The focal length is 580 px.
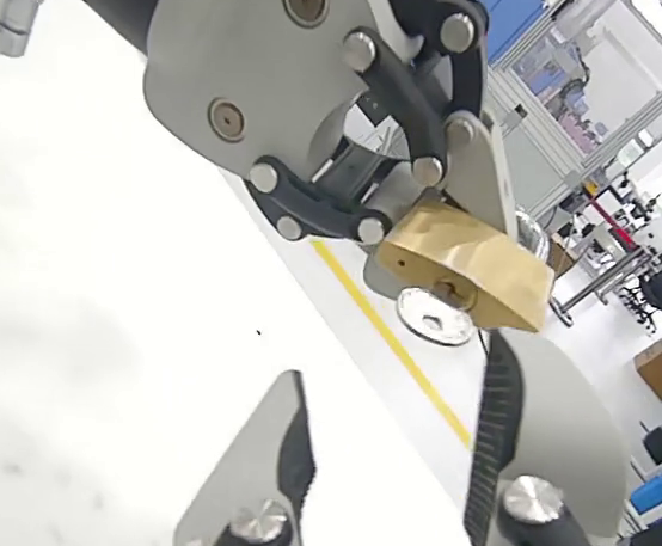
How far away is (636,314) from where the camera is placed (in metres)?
5.845

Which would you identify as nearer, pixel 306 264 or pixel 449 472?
pixel 449 472

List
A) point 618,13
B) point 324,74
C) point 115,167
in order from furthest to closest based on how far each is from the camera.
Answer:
point 618,13 → point 115,167 → point 324,74

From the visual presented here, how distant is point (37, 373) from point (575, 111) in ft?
10.662

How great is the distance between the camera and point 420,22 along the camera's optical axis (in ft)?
0.499

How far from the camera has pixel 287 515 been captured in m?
0.084

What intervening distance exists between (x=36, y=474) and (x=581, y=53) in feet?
11.326

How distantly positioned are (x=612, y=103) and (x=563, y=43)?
422 mm

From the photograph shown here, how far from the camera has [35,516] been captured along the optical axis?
24.2 cm

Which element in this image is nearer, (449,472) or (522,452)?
(522,452)

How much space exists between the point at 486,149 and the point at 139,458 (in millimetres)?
238

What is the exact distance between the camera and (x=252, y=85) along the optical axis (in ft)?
0.532

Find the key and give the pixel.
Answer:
[435, 318]

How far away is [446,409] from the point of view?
2.075 m

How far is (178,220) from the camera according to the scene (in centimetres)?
47.5

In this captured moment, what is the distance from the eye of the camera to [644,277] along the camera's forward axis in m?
5.756

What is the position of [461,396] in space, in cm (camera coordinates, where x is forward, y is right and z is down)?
(222.1, 54.2, 49.5)

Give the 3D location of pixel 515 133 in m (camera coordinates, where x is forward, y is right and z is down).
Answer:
(3.000, 0.956, -0.692)
